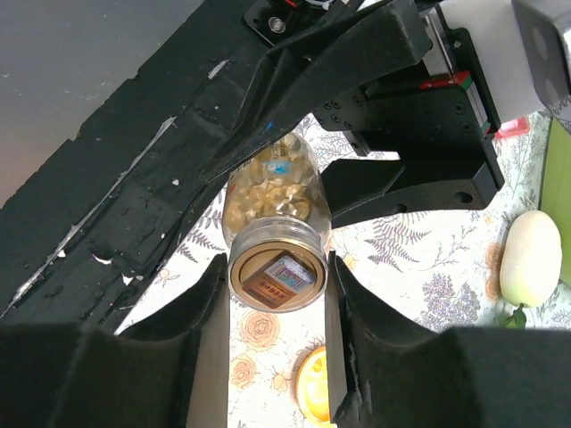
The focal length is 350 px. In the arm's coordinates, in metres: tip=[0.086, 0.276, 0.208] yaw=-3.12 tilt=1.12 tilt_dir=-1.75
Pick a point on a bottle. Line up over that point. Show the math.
Bottle: at (277, 216)
Going straight down, the gripper lands at: (282, 262)
Gap right in the picture: about -0.007 m
Gap up in the picture: about 0.017 m
Picture right, in the arm's axes = (cos(yaw), sin(yaw)) = (cos(-3.12), sin(-3.12)) = (-1.000, -0.022)
Picture up, in the arm's axes = (-sin(yaw), cos(yaw)) = (0.022, -1.000)
Move = gap right * picture right + gap up * picture up = -0.007 * (-1.000, -0.022) + 0.017 * (0.022, -1.000) = (0.007, -0.017) m
Target = tip + move = (0.086, 0.276) + (0.007, -0.017) = (0.093, 0.259) m
Length of the move = sqrt(0.007^2 + (-0.017)^2) = 0.018 m
Lined up to begin with (within 0.02 m)? 0.018 < 0.02, so yes
